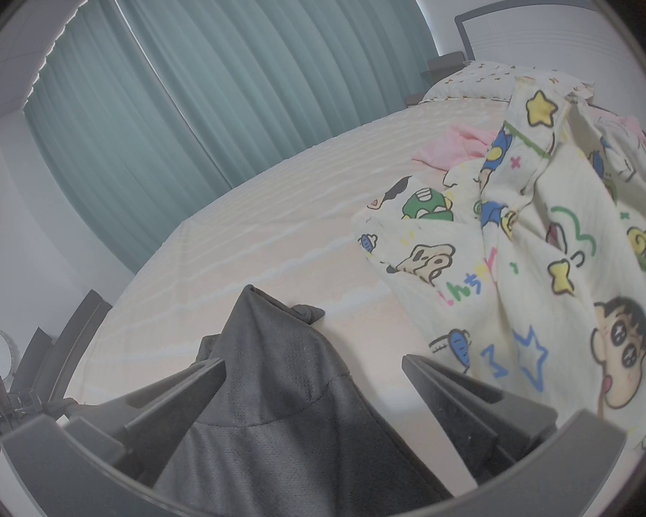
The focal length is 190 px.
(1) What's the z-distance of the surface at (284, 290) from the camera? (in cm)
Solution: roughly 18.3 cm
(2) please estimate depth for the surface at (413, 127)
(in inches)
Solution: roughly 17.9 in
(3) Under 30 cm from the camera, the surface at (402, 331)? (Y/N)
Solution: Y
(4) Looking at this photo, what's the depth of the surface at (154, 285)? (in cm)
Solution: roughly 39.5 cm
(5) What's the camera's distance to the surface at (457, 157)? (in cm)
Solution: roughly 19.9 cm
